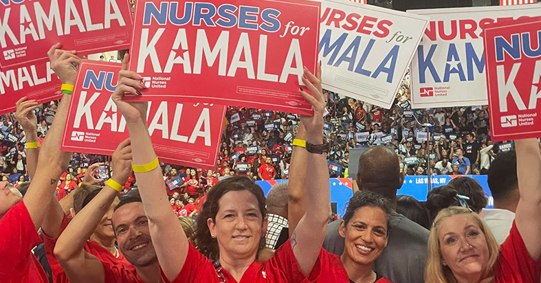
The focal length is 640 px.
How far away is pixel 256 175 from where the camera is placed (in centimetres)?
1552

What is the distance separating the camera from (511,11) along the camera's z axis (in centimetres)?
353

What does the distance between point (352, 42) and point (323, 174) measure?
1.27 m

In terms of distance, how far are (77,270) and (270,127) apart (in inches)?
634

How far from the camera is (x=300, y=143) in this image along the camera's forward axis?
2.80 metres

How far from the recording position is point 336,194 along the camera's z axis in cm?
1249

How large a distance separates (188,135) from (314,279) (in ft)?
3.53

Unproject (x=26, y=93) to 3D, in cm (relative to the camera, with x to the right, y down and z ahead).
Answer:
(-137, -27, 375)

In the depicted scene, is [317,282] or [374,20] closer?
[317,282]

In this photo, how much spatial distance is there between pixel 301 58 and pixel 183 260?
0.94 m

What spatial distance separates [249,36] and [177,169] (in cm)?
1315

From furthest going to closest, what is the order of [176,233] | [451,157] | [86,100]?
[451,157], [86,100], [176,233]

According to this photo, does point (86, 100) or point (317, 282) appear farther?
point (86, 100)

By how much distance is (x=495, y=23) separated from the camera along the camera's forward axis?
259 centimetres

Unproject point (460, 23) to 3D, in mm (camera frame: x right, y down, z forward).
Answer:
(1072, -665, 3570)

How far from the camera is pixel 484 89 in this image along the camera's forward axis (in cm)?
353

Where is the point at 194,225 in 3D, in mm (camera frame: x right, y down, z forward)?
(-427, 478, 3658)

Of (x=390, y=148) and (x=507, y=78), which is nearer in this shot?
(x=507, y=78)

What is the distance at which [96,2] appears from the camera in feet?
11.4

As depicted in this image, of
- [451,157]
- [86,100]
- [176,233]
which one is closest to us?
[176,233]

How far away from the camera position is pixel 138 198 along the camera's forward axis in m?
2.85

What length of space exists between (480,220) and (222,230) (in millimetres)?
1059

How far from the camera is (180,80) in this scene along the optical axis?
2692 millimetres
